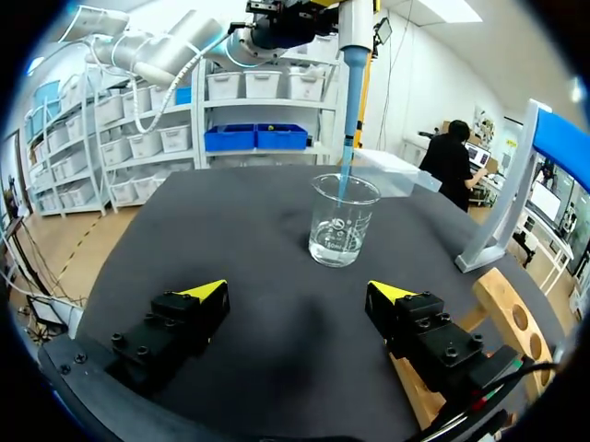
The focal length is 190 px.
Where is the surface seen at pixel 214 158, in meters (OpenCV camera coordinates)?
(-0.829, -0.555, 1.728)

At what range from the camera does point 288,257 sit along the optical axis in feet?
0.684

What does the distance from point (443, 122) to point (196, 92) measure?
10.840 feet

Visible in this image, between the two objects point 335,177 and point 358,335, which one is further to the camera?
point 335,177

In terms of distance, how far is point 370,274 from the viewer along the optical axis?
0.192 m

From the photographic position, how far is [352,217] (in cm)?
16.3

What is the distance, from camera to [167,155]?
1.359m

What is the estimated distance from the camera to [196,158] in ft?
4.748

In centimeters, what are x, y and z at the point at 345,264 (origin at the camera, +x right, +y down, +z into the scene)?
(5.0, 5.3, 20.0)

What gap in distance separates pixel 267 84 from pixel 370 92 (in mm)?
1277

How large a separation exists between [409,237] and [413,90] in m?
2.765

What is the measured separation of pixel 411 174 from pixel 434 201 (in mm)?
103

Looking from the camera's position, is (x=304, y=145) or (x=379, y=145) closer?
(x=304, y=145)

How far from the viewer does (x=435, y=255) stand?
0.717 ft

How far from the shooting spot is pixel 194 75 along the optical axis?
105.7cm

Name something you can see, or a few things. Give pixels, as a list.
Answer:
- beaker (344, 221)
- wooden rack (503, 313)

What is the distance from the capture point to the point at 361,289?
175mm

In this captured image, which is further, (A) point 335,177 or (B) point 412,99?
(B) point 412,99
